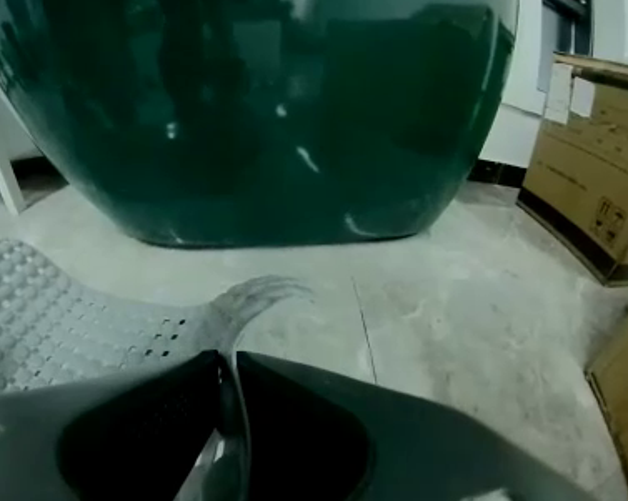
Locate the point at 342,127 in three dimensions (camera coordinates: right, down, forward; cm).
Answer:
(4.3, -16.0, 32.1)

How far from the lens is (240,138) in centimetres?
29.7

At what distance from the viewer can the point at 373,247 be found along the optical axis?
0.54 m

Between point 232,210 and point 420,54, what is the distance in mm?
347

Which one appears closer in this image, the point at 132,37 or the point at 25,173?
the point at 132,37

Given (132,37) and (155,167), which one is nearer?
(132,37)

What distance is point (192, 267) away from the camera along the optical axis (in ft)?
1.34

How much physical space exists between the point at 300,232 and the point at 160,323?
28.8 centimetres

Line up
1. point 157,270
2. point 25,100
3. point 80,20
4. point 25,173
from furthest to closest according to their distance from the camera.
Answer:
point 25,173
point 157,270
point 25,100
point 80,20

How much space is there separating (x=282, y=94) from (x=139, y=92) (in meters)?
0.17

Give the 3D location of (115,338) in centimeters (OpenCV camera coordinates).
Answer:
(-23.1, 11.5, 23.4)

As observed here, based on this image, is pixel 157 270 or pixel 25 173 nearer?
pixel 157 270

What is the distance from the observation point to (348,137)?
335 millimetres

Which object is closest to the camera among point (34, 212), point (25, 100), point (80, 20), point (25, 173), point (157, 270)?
point (80, 20)

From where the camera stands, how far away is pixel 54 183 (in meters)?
0.65

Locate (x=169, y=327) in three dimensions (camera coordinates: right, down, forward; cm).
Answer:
(-17.4, 10.0, 27.1)

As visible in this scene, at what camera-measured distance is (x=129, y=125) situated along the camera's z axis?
0.779 ft

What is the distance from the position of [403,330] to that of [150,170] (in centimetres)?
43.7

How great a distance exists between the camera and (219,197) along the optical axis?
364 millimetres

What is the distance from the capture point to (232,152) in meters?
0.31

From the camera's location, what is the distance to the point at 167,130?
0.26 m

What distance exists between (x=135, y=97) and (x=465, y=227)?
76.7 cm

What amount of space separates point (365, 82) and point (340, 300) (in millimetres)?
305
